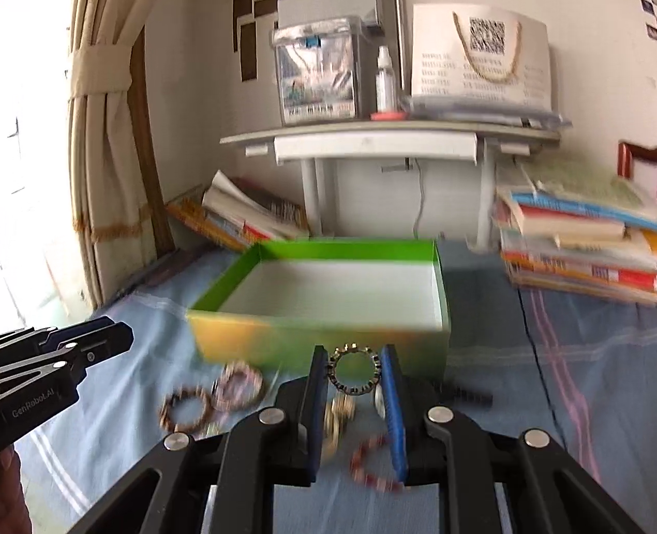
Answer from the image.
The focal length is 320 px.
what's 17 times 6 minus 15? It's 87.
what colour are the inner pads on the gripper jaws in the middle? The visible inner pads are blue.
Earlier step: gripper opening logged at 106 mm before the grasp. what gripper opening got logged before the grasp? 106 mm
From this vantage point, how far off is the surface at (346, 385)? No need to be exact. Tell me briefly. 12 centimeters, roughly.
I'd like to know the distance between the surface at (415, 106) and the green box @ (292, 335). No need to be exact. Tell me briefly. That's roughly 31 centimeters.
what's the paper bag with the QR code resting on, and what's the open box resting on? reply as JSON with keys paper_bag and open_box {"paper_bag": "small raised shelf", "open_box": "blue cloth"}
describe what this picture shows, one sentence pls A black gripper holds a beaded bracelet in front of an open, empty box on a cloth-covered surface, with more bracelets nearby and books and a shelf behind.
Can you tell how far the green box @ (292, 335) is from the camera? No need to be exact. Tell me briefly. Roughly 30 centimeters from the viewpoint.
